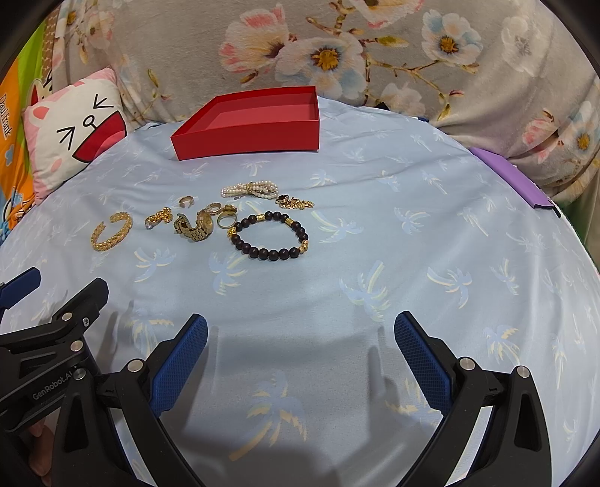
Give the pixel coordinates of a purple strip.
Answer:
[510, 175]

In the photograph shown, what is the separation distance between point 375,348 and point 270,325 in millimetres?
68

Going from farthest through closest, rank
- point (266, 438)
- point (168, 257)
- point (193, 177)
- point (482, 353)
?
point (193, 177)
point (168, 257)
point (482, 353)
point (266, 438)

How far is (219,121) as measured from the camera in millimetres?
436

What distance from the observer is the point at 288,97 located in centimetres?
45.3

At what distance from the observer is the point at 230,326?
14.0cm

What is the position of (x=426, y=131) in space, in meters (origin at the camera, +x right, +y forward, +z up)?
(0.278, 0.415, 0.269)

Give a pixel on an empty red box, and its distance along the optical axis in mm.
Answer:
(247, 136), 310 mm

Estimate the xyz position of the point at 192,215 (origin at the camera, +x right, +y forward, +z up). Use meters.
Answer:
(-0.115, 0.225, 0.039)

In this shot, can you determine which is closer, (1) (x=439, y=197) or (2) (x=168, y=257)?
(2) (x=168, y=257)

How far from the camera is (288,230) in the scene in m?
0.208

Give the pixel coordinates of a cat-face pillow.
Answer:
(71, 130)

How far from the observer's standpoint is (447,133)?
466mm

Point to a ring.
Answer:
[159, 217]

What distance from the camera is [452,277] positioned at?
0.551 ft

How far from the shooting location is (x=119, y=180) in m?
0.300

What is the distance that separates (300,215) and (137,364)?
0.189m

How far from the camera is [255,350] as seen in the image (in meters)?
0.129

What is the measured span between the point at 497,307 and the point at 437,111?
55.8 centimetres

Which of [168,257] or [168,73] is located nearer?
[168,257]

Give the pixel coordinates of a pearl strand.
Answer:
[249,189]

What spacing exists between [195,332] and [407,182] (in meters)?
0.295

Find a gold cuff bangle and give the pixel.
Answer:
(111, 231)
